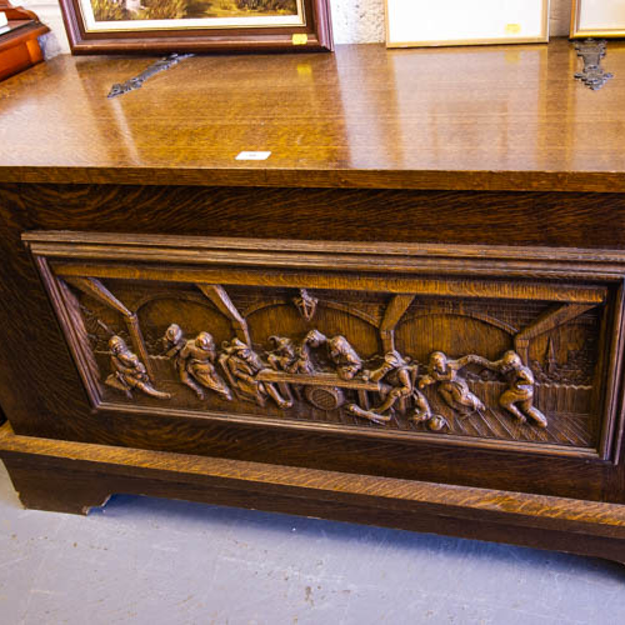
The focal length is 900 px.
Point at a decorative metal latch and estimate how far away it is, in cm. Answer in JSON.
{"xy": [146, 74], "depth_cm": 109.7}
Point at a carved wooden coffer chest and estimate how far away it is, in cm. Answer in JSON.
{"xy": [411, 286], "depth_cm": 87.5}
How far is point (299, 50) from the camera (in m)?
1.13
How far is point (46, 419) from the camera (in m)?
1.11
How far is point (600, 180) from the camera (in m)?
0.75
